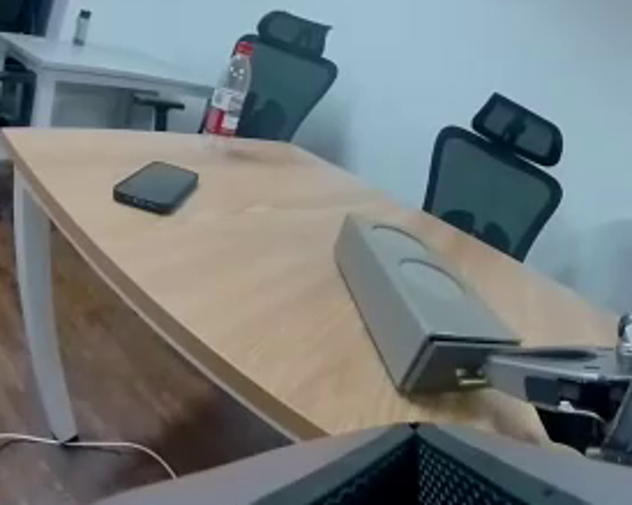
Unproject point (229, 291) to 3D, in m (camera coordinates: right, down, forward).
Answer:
(-0.085, 0.038, 0.346)

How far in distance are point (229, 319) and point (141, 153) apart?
17.31 inches

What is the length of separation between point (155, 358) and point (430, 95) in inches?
65.63

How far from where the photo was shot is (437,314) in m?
0.283

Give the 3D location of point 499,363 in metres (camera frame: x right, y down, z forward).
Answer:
(0.145, 0.091, 0.246)

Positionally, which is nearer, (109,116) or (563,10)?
(563,10)

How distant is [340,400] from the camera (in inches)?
10.32

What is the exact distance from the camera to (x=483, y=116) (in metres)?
1.068

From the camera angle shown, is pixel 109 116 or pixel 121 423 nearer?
pixel 121 423

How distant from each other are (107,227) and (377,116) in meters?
1.646

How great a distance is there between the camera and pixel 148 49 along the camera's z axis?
92.38 inches

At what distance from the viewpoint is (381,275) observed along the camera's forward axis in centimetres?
34.2

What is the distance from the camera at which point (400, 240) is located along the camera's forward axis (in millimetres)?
432

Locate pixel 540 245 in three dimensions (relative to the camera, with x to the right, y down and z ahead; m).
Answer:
(1.090, -0.038, 1.467)

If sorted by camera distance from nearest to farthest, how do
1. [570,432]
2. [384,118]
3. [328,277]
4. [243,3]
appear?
1. [570,432]
2. [328,277]
3. [384,118]
4. [243,3]

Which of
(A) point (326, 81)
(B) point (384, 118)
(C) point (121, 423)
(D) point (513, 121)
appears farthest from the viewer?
(B) point (384, 118)

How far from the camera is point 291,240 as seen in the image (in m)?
0.493

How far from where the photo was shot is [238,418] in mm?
1084

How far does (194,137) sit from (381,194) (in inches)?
19.99

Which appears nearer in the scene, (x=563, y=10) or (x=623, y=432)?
(x=623, y=432)

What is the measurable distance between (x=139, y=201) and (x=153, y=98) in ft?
3.801

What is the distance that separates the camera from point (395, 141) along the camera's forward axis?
1.744 metres

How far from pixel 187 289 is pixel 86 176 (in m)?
0.274
